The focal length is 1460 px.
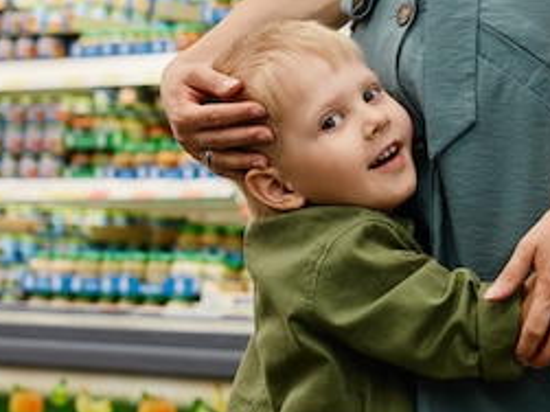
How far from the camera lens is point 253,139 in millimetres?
1289

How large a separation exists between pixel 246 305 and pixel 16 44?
123 centimetres

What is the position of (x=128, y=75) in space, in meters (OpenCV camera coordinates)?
(-0.39, -0.35, 3.95)

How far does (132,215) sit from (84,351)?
1391 millimetres

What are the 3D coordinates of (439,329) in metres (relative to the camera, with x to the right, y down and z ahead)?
(0.13, 0.10, 1.20)

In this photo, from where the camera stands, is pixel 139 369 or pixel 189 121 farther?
pixel 139 369

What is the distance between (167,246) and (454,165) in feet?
9.78

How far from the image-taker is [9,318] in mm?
3368

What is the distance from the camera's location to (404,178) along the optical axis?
1.28 metres

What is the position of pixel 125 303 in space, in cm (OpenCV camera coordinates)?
(-41, 27, 409)

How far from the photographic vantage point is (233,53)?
1.35m

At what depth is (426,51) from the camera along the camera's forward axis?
128 cm

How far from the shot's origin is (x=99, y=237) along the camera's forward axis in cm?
427

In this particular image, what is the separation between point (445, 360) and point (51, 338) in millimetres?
1945

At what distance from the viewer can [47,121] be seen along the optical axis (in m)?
4.34

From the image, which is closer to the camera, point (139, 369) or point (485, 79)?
point (485, 79)

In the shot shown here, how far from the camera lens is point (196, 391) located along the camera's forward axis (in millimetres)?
2730

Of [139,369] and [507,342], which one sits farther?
[139,369]

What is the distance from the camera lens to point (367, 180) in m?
1.27

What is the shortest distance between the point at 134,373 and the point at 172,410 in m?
0.11

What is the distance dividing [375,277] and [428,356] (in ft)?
0.26
